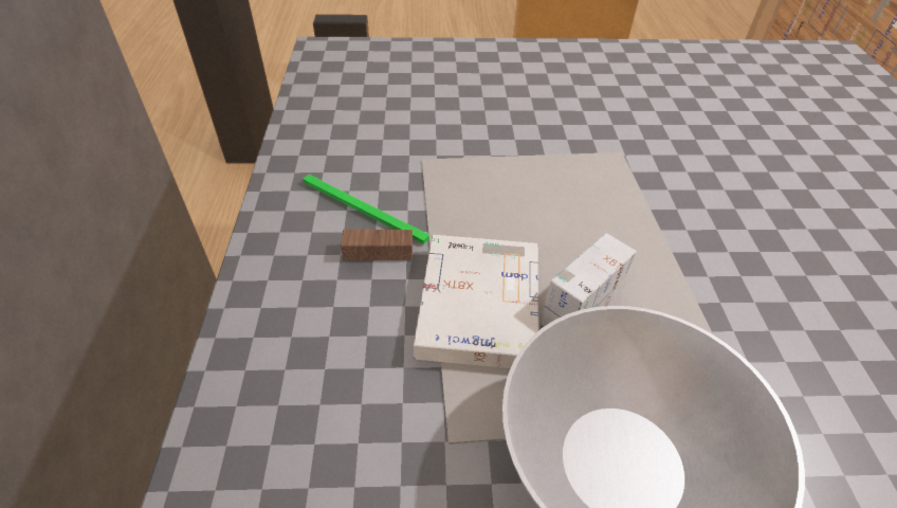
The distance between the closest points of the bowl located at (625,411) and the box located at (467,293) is 2.2 centimetres.
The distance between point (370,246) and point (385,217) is 5.4 centimetres.
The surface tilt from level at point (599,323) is 67 degrees.
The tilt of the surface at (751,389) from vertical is 21 degrees.
